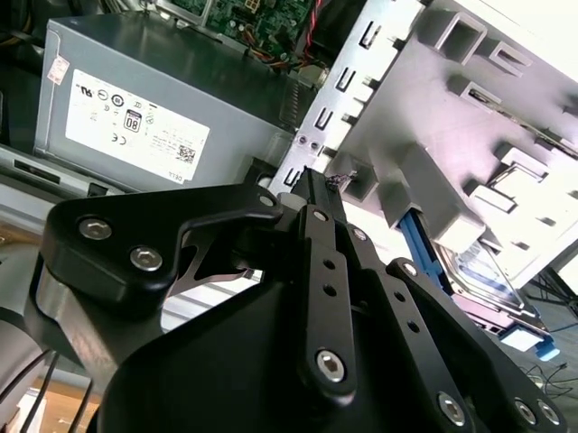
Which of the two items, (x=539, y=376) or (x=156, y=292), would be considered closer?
(x=156, y=292)

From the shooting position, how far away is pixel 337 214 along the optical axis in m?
0.14

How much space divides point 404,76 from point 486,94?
0.236ft

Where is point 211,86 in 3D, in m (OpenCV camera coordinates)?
(-0.044, -0.075, 0.208)

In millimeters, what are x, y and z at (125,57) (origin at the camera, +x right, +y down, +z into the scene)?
(-85, -82, 185)

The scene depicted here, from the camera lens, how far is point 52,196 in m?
0.22

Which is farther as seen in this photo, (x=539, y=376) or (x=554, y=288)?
(x=539, y=376)

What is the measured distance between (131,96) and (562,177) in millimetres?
425

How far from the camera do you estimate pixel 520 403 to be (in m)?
0.08

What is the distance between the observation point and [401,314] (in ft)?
0.28

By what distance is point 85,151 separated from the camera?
0.21 meters

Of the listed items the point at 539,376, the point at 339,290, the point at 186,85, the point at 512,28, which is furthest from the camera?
the point at 539,376

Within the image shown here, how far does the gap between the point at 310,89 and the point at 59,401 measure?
3.095 feet

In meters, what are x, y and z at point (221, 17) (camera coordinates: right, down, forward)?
(-0.055, -0.164, 0.294)

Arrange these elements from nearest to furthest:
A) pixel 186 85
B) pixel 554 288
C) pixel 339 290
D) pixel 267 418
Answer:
pixel 267 418 → pixel 339 290 → pixel 186 85 → pixel 554 288

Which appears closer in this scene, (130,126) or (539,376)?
(130,126)

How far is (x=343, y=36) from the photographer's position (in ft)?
0.58

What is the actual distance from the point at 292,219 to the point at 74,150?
0.541 ft

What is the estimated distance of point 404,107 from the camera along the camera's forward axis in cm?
34.3

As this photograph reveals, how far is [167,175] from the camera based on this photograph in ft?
0.72

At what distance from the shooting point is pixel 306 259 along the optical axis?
0.09m

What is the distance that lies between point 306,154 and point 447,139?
22.6 cm

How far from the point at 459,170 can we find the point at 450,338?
31.7 centimetres
